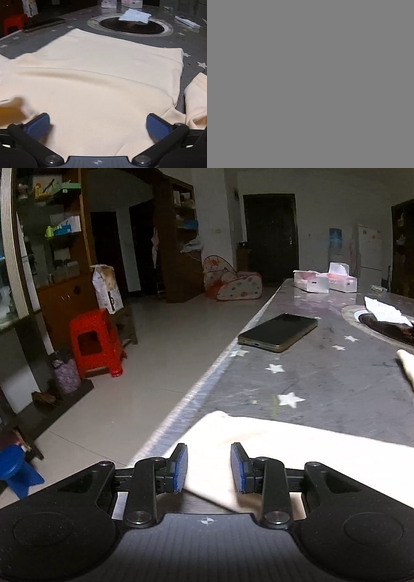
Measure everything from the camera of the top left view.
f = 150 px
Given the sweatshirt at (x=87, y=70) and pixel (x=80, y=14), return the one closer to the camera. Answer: the sweatshirt at (x=87, y=70)
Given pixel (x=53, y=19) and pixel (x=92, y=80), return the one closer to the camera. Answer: pixel (x=92, y=80)
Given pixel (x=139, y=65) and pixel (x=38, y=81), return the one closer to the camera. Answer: pixel (x=38, y=81)
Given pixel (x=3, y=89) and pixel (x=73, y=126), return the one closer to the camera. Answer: pixel (x=73, y=126)
